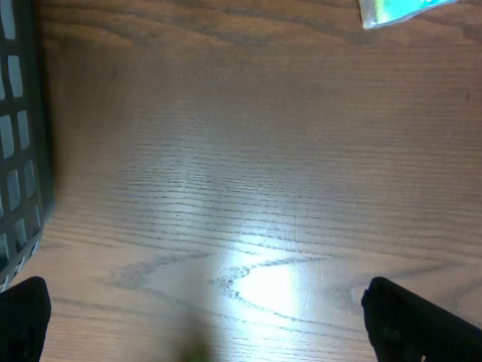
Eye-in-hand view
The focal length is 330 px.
forward gap from the fingertips along the approach axis to the teal wipes packet at (383,18) (cm): 16.1
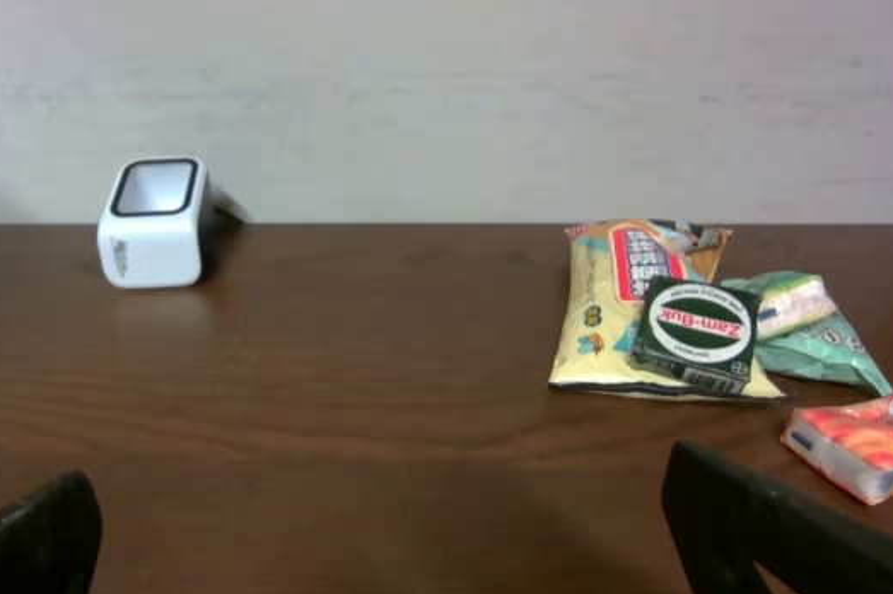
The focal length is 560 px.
forward gap from the fingertips along the approach axis to the dark green box at (699,316) (cm): 23.5
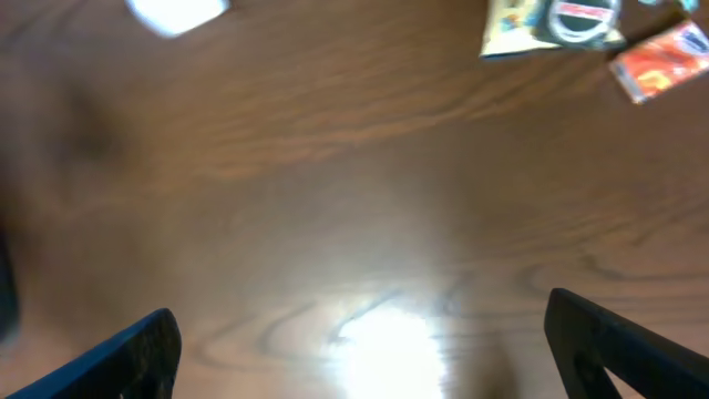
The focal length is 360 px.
forward gap from the fingertips along the approach axis to the green packet at (507,42) (cm): 35.4
